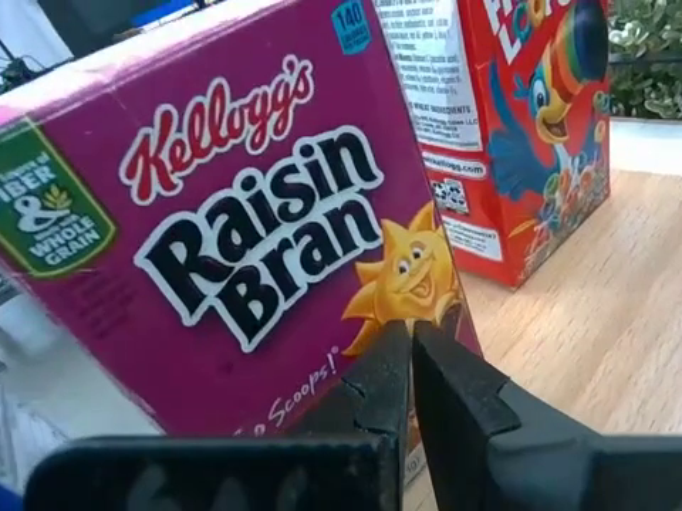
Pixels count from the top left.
Distance of the spot at (272,64) from the lens? Round it. Answer: ~3 inches.
depth of the spot at (368,90)
Round it. Answer: ~3 inches.
how far away is the spot at (574,259) from the camera in this shot
Round it. Answer: ~7 inches.
What's the z-distance of the spot at (368,223) from the camera? Round it. Answer: ~4 inches.
What's the spatial distance between the spot at (368,223) and the spot at (375,345)? Round it. Answer: ~1 inch.
From this vantage point, how far off is the spot at (270,237)? Round it. Answer: ~3 inches.
Which is farther away in this picture, the spot at (87,286) or the spot at (375,345)? Answer: The spot at (375,345).
distance from the spot at (574,259) to the spot at (272,64)? Round it. Answer: ~6 inches.
